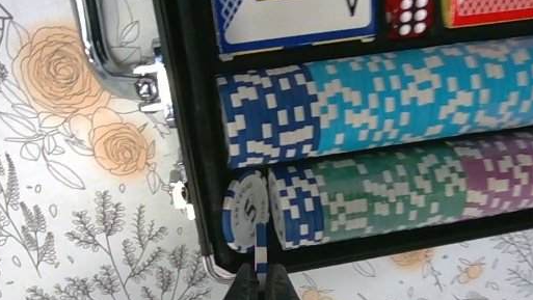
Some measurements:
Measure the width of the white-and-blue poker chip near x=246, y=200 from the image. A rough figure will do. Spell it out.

two centimetres

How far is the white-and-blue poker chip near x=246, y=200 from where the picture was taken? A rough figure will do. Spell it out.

twenty centimetres

